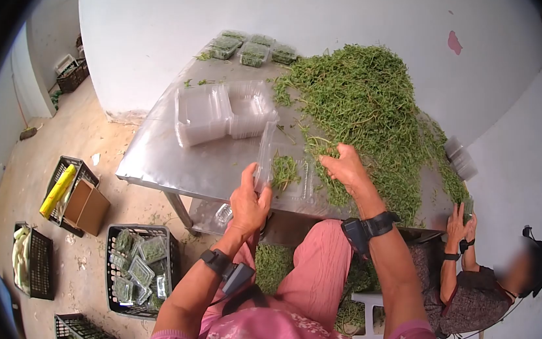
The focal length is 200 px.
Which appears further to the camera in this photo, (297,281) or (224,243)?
(297,281)

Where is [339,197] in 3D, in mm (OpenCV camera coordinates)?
(173, 70, 482)

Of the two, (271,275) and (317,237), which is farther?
(271,275)

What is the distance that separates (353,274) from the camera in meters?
1.128

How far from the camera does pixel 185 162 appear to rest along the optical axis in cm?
44.1

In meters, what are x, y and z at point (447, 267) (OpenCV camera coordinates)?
(0.640, 0.343, 0.448)

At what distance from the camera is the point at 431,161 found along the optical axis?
730 mm

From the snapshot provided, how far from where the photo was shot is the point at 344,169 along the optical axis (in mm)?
342

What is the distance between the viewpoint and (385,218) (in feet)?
0.986

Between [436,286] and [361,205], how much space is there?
748mm

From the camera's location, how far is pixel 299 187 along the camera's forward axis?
456mm

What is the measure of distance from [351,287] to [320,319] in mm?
936

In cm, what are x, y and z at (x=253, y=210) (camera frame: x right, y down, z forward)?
(-3.2, 7.5, 36.6)

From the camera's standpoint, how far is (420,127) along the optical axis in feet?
2.900

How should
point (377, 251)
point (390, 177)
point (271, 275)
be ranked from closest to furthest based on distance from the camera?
point (377, 251) → point (390, 177) → point (271, 275)

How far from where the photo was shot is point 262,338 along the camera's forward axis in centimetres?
22.3

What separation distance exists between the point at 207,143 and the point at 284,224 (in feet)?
2.220

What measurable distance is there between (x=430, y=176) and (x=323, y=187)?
0.585m

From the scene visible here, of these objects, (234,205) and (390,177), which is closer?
(234,205)

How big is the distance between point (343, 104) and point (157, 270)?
3.565 ft

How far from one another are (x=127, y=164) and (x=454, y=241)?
1.052 meters

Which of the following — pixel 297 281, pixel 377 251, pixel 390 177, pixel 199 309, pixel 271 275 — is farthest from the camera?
pixel 271 275

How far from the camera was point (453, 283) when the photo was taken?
0.406m
